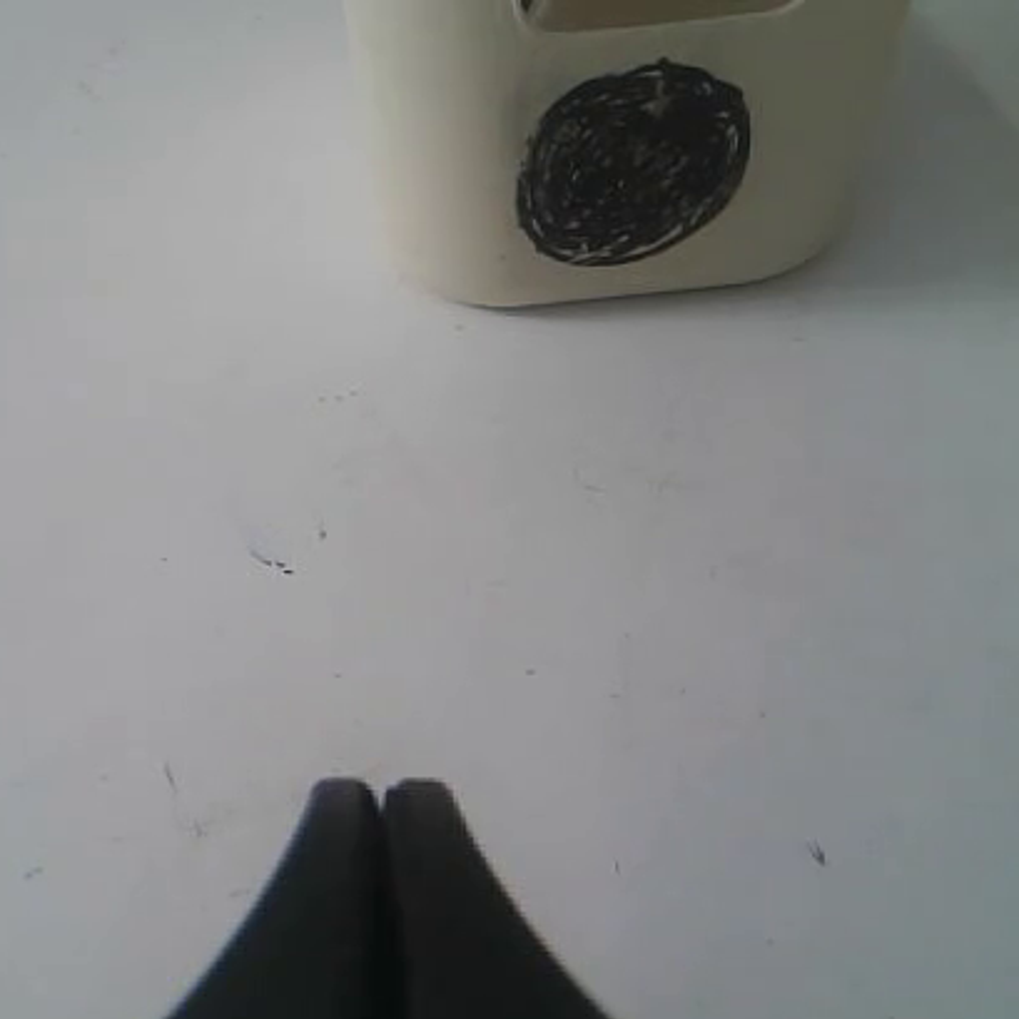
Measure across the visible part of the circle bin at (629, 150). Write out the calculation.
Actual size ≈ 14.5 cm
Opposite edges: (374, 153), (860, 153)
Apparent size = 860 − 374 = 486 px
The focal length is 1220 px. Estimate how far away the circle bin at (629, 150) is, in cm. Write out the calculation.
Distance from the camera = focal length × actual size ÷ apparent size = 1220 × 14.5 ÷ 486 = 36.4 cm
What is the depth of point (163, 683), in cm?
29.4
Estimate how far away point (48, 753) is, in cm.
28.1
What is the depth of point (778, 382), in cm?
36.4
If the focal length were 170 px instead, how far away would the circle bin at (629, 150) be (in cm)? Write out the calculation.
Distance from the camera = focal length × actual size ÷ apparent size = 170 × 14.5 ÷ 486 = 5.1 cm
